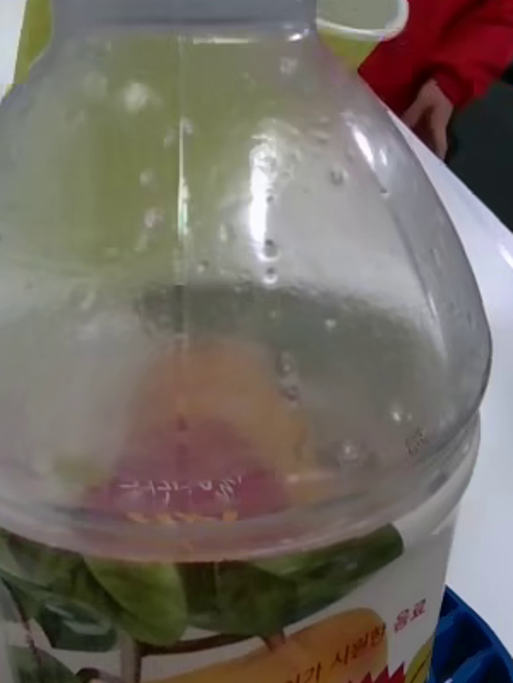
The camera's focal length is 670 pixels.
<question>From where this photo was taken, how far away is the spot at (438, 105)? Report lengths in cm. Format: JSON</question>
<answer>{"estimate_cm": 97.7}</answer>
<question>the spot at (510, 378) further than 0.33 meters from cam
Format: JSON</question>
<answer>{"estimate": true}</answer>
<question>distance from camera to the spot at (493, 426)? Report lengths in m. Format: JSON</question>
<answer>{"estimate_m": 0.589}</answer>
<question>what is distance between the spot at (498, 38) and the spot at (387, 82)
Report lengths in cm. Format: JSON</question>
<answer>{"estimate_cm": 15.8}</answer>
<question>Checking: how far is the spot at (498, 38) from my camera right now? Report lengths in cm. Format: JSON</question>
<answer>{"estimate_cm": 96.4}</answer>
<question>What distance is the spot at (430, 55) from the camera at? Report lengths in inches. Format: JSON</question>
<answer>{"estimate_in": 39.1}</answer>
